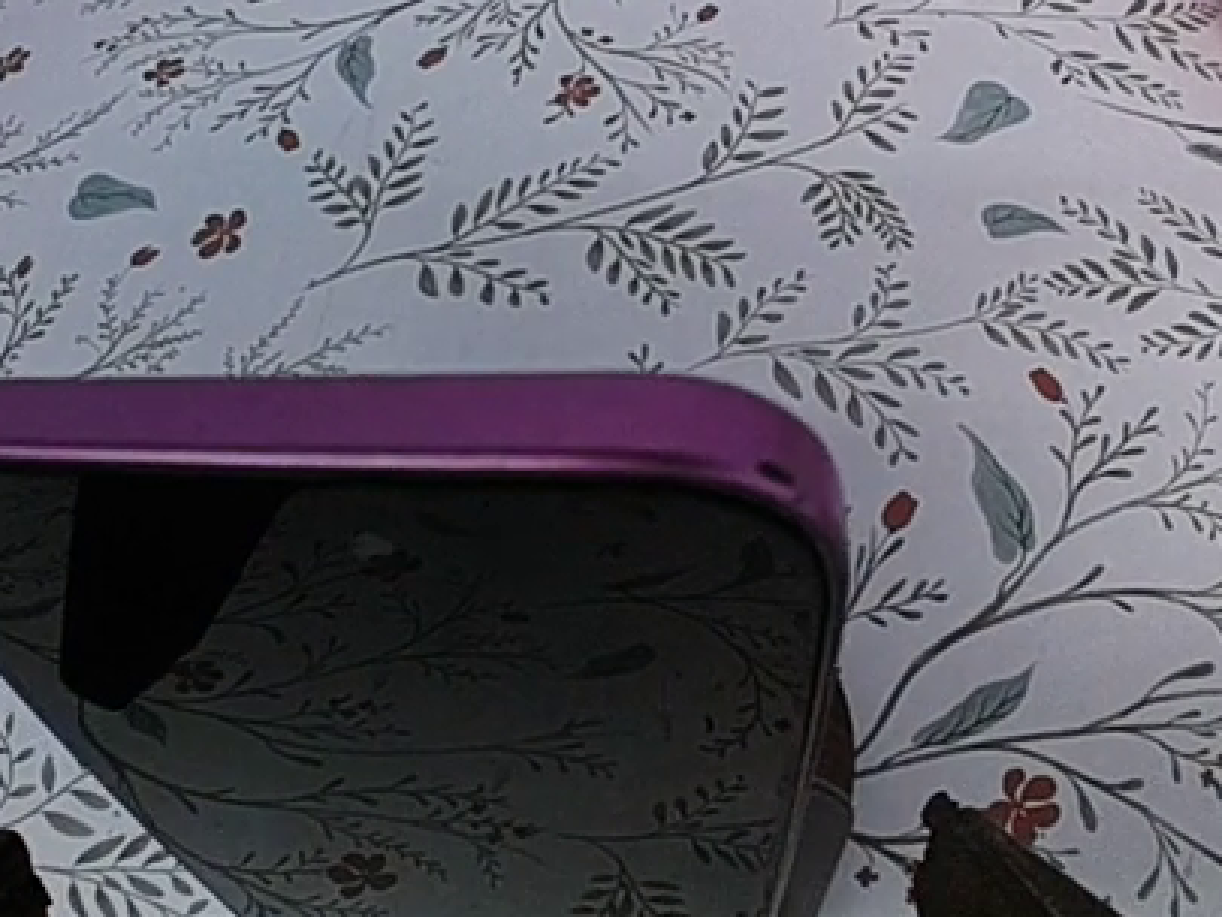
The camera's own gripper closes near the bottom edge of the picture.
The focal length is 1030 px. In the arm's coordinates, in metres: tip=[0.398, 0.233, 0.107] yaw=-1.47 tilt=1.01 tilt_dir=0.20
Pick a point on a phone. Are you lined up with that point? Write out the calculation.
Phone: pixel (448, 662)
Going straight down, the gripper lands at: (481, 894)
Offset right in the picture ≈ 0.005 m (measured in the arm's xy plane; from this camera angle, the point appears left of the landing spot)
Offset up in the picture ≈ 0.014 m
Picture right, in the arm's axes = (cos(yaw), sin(yaw)) = (cos(-1.47), sin(-1.47)) = (0.101, -0.995)
Picture up, in the arm's axes = (-sin(yaw), cos(yaw)) = (0.995, 0.101)
Move = offset right × picture right + offset up × picture up = 0.005 × (0.101, -0.995) + 0.014 × (0.995, 0.101) = (0.014, -0.004) m
New position = tip + move = (0.398, 0.233) + (0.014, -0.004) = (0.412, 0.229) m
Distance to move = √(0.014² + (-0.004)²) = 0.015 m
Lined up (within 0.02 m)? 0.015 < 0.02, so yes
